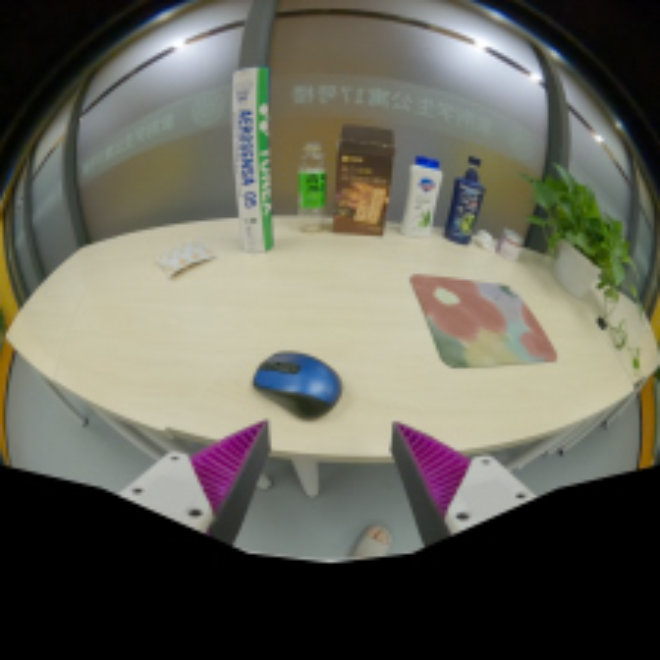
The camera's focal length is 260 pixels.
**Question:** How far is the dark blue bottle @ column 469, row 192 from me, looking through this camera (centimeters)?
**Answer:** 48.0 centimeters

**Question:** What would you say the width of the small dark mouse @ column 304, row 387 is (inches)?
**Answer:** 2.2 inches

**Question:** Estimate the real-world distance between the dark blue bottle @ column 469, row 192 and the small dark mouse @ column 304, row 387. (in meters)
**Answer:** 0.571 meters

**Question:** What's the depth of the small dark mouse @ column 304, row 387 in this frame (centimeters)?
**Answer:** 23.5 centimeters

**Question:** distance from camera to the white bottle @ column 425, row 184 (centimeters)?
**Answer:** 47.8 centimeters

